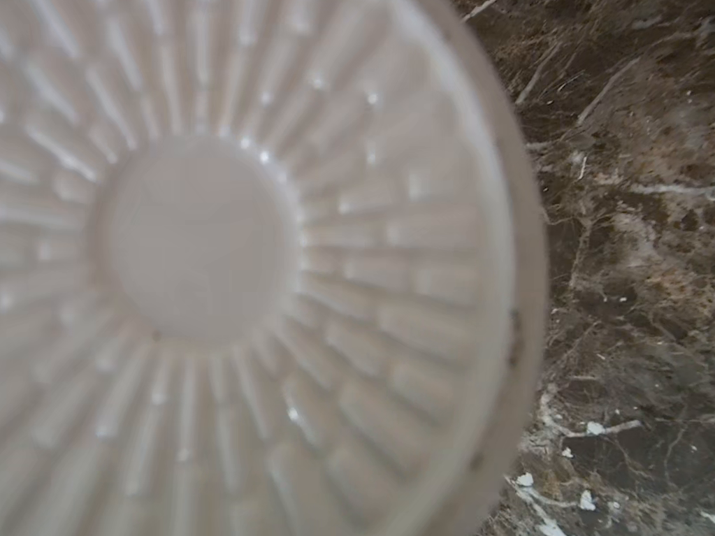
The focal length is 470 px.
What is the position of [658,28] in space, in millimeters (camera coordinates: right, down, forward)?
(159, -123, 307)

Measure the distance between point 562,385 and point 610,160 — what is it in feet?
0.423

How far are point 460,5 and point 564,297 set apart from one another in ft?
0.842

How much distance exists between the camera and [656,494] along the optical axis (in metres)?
0.276

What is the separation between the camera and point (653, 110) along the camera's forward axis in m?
0.302

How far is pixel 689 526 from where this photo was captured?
26.4cm

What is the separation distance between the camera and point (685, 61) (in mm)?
293

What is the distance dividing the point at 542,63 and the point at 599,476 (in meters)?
0.251

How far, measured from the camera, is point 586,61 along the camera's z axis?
1.111 ft

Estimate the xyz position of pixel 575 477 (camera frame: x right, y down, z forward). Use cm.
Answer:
(12.3, 11.6, 30.9)

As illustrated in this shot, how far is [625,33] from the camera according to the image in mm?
320

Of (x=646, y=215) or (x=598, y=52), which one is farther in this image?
(x=598, y=52)

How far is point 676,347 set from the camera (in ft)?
0.915

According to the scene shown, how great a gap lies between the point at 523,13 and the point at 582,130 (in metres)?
0.106

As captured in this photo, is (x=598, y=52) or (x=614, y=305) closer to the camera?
(x=614, y=305)

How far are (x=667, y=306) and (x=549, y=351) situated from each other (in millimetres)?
70

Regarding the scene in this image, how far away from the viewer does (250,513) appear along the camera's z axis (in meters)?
0.069

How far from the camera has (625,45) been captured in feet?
1.049

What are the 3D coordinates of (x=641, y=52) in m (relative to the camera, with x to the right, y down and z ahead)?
(0.154, -0.113, 0.312)

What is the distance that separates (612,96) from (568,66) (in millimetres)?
41
